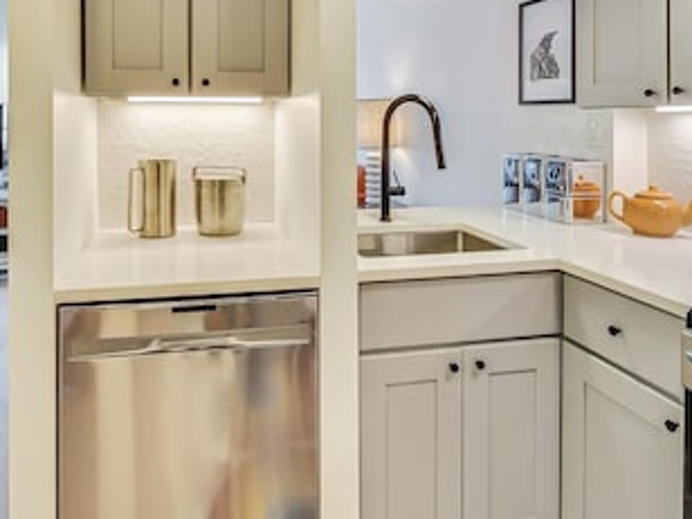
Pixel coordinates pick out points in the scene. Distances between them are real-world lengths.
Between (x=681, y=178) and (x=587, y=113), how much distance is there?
0.44 meters

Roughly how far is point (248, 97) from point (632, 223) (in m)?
1.24

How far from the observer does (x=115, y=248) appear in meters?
1.97

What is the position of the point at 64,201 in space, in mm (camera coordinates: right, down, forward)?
(-651, -134, 1634)

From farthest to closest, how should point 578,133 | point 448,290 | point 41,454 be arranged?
point 578,133, point 448,290, point 41,454

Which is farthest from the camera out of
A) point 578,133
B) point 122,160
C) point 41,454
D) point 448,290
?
point 578,133

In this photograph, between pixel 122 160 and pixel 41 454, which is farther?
pixel 122 160

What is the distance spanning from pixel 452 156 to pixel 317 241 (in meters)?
2.98

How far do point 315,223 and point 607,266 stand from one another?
0.73 metres

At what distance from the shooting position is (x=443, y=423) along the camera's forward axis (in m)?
1.89

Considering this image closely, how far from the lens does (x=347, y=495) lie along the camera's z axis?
178 centimetres

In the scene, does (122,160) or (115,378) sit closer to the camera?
(115,378)

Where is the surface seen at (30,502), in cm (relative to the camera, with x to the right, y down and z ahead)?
(-68, 52, 154)

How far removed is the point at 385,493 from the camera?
6.12 feet

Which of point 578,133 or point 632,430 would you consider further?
point 578,133

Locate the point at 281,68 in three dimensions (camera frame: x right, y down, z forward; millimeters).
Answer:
(-180, -522, 1989)

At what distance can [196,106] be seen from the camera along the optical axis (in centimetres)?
223

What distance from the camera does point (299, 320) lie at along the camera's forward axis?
1.68m

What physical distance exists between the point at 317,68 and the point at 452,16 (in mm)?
3062

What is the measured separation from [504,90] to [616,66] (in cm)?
111

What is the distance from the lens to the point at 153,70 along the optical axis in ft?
6.25

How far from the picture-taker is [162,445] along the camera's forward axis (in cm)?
161

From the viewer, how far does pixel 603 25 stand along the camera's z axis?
89.6 inches
